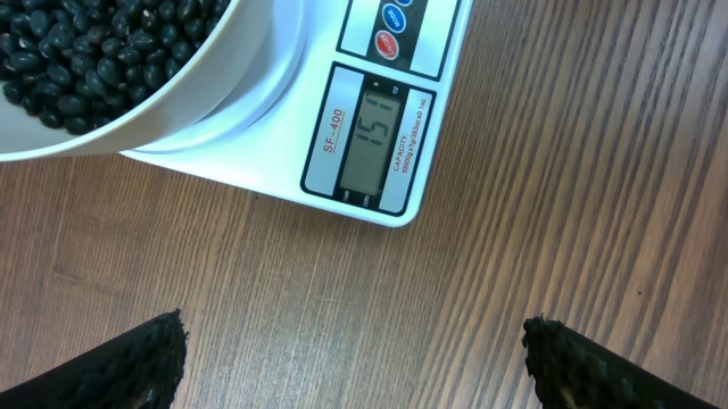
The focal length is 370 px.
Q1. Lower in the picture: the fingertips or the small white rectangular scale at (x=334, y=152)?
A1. The fingertips are lower in the picture.

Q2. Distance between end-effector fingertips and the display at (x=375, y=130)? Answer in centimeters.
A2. Around 11.8 centimeters, I'd say.

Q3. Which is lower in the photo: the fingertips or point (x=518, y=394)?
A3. Point (x=518, y=394) is lower in the photo.

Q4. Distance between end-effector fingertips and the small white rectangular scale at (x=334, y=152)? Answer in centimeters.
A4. Around 11.1 centimeters, I'd say.

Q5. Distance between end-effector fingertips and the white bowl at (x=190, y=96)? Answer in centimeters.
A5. Around 8.9 centimeters, I'd say.

